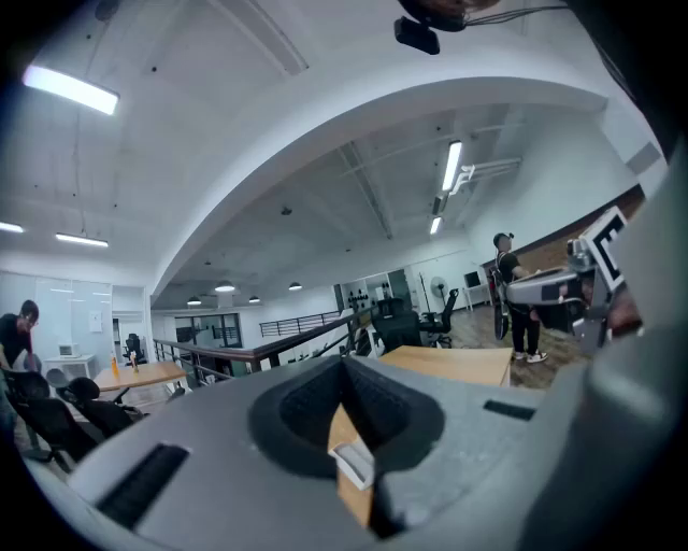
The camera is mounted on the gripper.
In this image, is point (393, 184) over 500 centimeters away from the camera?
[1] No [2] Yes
1
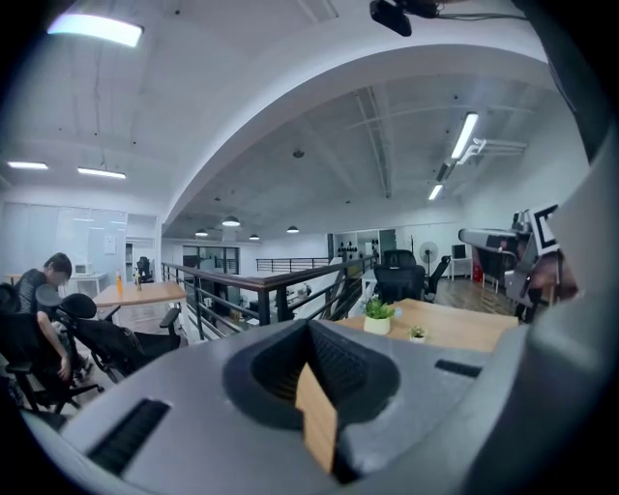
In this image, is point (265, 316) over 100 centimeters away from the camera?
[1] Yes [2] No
2
